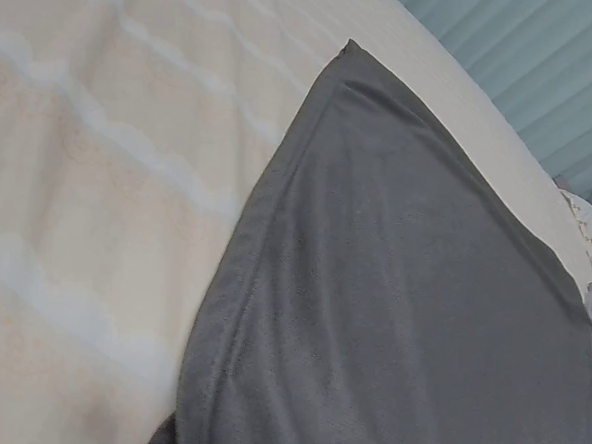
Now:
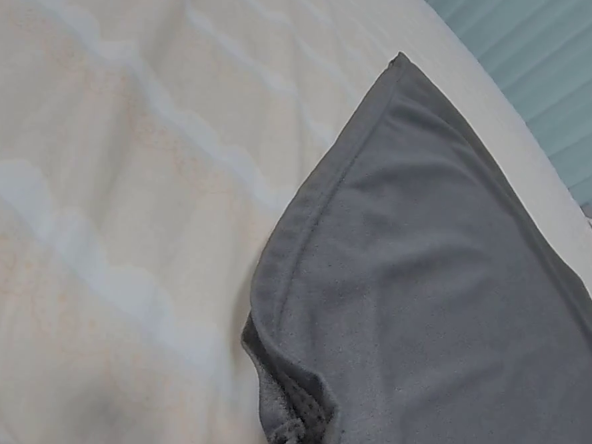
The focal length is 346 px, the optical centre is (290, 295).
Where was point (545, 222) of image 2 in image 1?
[513, 196]
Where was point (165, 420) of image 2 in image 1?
[115, 429]
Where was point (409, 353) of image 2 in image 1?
[365, 341]
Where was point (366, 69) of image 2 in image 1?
[313, 60]
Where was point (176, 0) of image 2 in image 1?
[109, 12]
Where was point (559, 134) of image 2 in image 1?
[525, 108]
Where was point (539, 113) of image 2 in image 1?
[504, 88]
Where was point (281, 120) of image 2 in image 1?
[219, 121]
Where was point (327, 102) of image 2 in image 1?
[269, 97]
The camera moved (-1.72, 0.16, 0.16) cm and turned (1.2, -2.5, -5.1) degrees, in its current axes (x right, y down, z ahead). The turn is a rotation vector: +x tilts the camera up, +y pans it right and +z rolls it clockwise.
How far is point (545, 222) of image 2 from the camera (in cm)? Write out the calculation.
Same point in image 1: (513, 196)
Lens distortion: too large to triangulate
Depth ≈ 50.9 cm
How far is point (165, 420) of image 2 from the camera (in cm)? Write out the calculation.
Same point in image 1: (115, 429)
Lens distortion: too large to triangulate
Depth ≈ 10.3 cm
